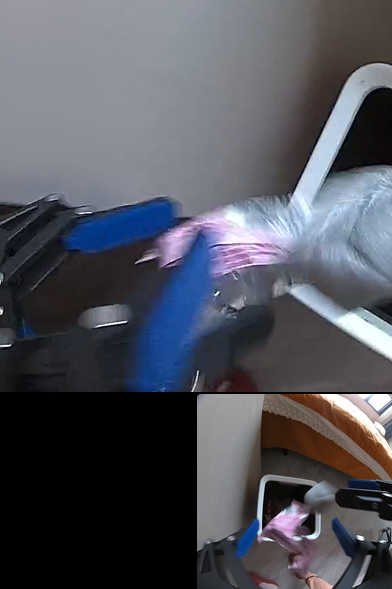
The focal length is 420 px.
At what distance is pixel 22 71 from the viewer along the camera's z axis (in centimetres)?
21.6

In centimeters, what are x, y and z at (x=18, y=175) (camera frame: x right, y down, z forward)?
(-11.7, -0.9, 25.5)

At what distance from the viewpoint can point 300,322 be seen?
66.7 cm

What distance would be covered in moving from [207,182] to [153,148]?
8.0cm

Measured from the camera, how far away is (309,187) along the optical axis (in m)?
0.342

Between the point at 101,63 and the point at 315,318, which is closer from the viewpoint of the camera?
the point at 101,63

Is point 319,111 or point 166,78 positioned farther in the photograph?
point 319,111

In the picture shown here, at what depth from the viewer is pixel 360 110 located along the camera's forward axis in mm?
322

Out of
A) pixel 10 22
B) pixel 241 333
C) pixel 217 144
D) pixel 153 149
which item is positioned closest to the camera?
pixel 241 333

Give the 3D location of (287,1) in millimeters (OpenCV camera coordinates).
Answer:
(66, -151, 294)

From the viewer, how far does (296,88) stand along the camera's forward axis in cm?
37.0

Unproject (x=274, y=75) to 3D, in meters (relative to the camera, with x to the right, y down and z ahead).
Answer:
(0.066, -0.103, 0.342)

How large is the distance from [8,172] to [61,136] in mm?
43

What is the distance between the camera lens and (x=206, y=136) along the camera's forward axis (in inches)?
13.43

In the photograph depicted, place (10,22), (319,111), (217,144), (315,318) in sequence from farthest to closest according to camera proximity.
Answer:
(315,318), (319,111), (217,144), (10,22)

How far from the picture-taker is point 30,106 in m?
0.233

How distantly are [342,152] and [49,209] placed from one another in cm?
24.1

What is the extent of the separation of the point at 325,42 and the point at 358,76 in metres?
0.062

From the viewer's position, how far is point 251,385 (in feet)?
2.374

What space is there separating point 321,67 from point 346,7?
0.063 meters

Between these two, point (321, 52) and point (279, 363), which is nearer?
point (321, 52)

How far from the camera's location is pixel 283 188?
1.540 ft

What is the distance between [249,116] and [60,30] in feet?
0.635
